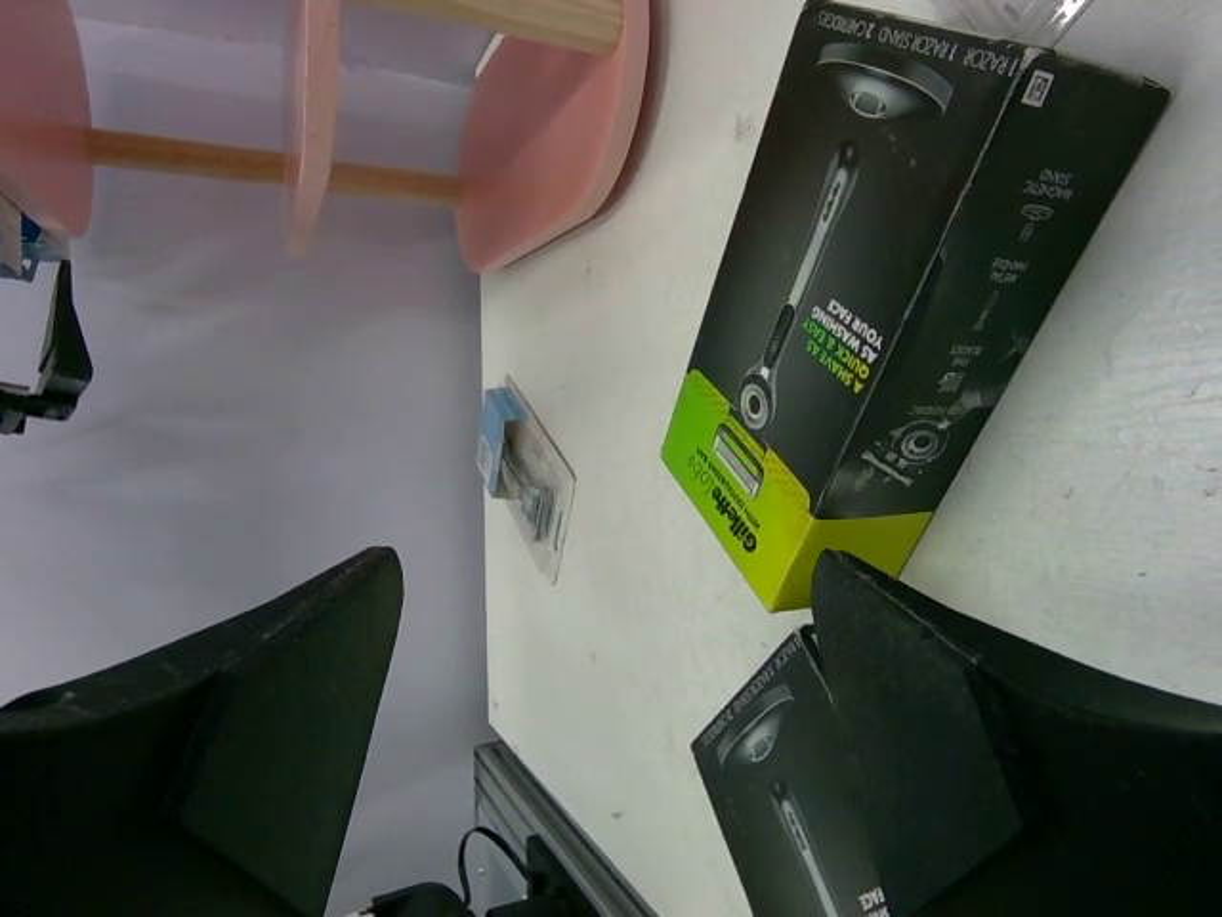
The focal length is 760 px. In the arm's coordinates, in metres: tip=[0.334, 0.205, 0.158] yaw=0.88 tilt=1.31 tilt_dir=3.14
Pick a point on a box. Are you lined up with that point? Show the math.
Box: pixel (940, 170)
Where the gripper would land if lowered vertically: (1097, 520)
Error right in the picture ~ -0.008 m
Error up in the picture ~ 0.092 m
Picture right, in the arm's axes = (cos(yaw), sin(yaw)) = (cos(0.88), sin(0.88)) = (0.637, 0.771)
Picture up, in the arm's axes = (-sin(yaw), cos(yaw)) = (-0.771, 0.637)
Move = error right * picture right + error up * picture up = -0.008 * (0.637, 0.771) + 0.092 * (-0.771, 0.637) = (-0.076, 0.052) m
Target = tip + move = (0.334, 0.205) + (-0.076, 0.052) = (0.258, 0.257) m
Length of the move = sqrt((-0.076)**2 + 0.052**2) = 0.092 m
Lined up (within 0.02 m)? 0.092 >= 0.02, so no
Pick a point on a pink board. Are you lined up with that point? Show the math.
Pink board: pixel (554, 113)
Where the gripper would land if lowered vertically: (1097, 520)
Error right in the picture ~ -0.353 m
Error up in the picture ~ 0.244 m
Picture right, in the arm's axes = (cos(yaw), sin(yaw)) = (cos(0.88), sin(0.88)) = (0.637, 0.771)
Picture up, in the arm's axes = (-sin(yaw), cos(yaw)) = (-0.771, 0.637)
Move = error right * picture right + error up * picture up = -0.353 * (0.637, 0.771) + 0.244 * (-0.771, 0.637) = (-0.413, -0.117) m
Target = tip + move = (0.334, 0.205) + (-0.413, -0.117) = (-0.079, 0.088) m
Length of the move = sqrt((-0.413)**2 + (-0.117)**2) = 0.429 m
Lined up (within 0.02 m)? 0.429 >= 0.02, so no
